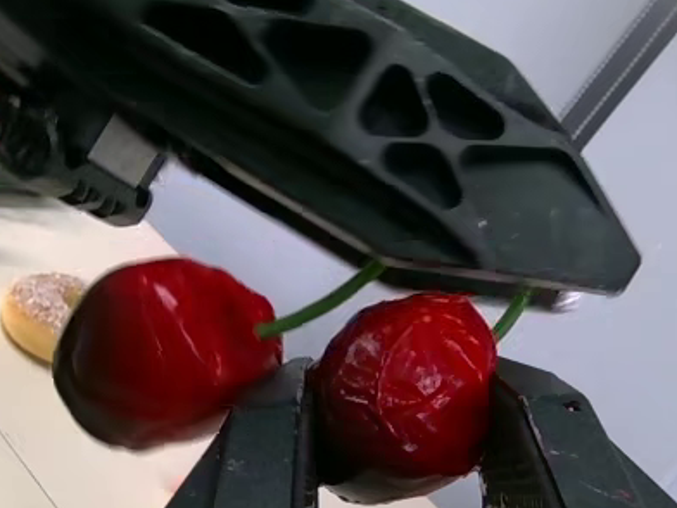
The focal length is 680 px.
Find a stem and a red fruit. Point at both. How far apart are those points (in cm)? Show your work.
Stem: at (270, 330), depth: about 9.4 cm
Red fruit: at (159, 349), depth: about 8.8 cm
Offset in the image plane: about 1.4 cm
Depth offset = 9.4 - 8.8 = 0.6 cm
Total distance = sqrt(offset in the image plane^2 + depth offset^2) = sqrt(1.4^2 + 0.6^2) = 1.5 cm
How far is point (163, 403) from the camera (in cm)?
8.9
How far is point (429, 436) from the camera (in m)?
0.08
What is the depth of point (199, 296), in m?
0.09
